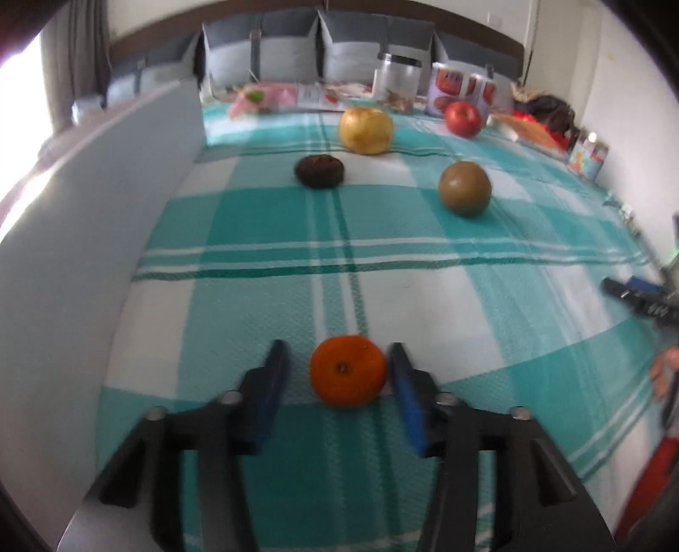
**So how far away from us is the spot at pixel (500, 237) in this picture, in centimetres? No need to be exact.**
Depth: 19 centimetres.

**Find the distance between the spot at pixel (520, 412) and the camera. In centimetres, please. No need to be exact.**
The depth is 6 centimetres.

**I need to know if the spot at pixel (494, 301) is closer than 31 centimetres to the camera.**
Yes

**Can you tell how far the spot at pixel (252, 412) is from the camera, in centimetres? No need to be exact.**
About 7 centimetres.

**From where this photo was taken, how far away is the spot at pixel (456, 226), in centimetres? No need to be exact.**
Estimated at 19 centimetres.

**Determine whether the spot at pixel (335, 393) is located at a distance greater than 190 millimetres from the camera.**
No

